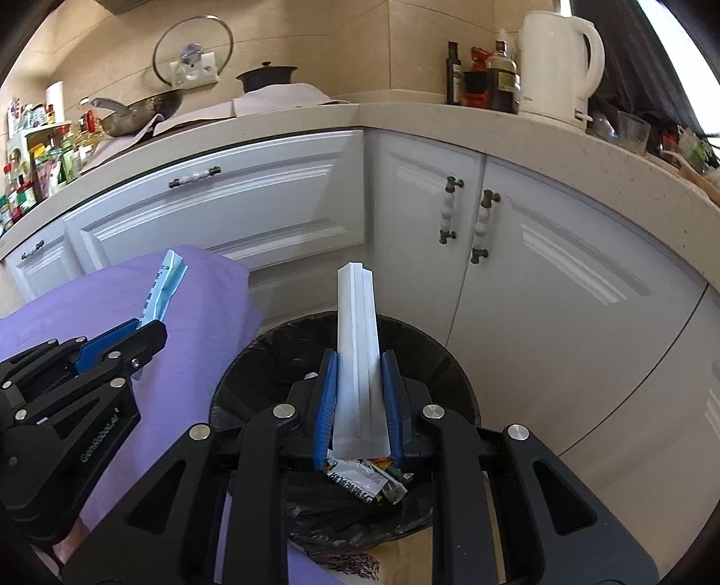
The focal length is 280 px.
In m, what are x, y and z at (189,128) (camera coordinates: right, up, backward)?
(-0.390, 0.370, -0.461)

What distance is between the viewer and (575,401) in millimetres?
275

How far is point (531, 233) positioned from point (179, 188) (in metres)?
0.651

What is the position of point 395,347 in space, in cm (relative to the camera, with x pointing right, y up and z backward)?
(4.3, -6.9, -33.6)

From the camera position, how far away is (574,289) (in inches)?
10.32

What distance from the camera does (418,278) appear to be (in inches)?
24.20

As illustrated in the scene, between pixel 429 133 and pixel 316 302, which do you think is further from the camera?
pixel 316 302

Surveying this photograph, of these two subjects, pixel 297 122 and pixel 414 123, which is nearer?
pixel 414 123

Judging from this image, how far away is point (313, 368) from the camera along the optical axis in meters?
0.371

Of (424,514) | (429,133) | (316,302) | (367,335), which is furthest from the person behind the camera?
(316,302)

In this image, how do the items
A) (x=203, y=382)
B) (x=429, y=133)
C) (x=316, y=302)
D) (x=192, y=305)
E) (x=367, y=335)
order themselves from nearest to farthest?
1. (x=367, y=335)
2. (x=203, y=382)
3. (x=192, y=305)
4. (x=429, y=133)
5. (x=316, y=302)

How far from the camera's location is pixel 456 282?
1.600 feet

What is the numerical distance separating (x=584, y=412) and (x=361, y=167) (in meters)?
0.671

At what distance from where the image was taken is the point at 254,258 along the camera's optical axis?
2.153 ft

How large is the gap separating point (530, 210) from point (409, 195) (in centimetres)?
29.6

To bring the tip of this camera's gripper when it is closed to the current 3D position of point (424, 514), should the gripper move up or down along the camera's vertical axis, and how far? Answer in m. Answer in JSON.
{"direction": "down", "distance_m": 0.137}

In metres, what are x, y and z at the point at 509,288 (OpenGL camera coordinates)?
(0.221, 0.004, -0.370)

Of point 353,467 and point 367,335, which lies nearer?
point 367,335

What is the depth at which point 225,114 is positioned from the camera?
0.509 m

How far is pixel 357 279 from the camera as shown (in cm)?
14.0

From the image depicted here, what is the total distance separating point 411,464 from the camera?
62 millimetres

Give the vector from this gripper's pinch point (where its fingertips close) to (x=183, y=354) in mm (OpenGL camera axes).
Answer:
(-152, -18, -69)

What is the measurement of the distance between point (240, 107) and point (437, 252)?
55.9 cm

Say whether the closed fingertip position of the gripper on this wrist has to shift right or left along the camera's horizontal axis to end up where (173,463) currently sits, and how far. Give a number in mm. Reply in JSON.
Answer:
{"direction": "left", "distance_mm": 48}

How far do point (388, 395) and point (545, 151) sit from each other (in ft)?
0.967

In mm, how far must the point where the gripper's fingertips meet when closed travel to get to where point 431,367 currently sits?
194

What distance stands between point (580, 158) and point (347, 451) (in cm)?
30.4
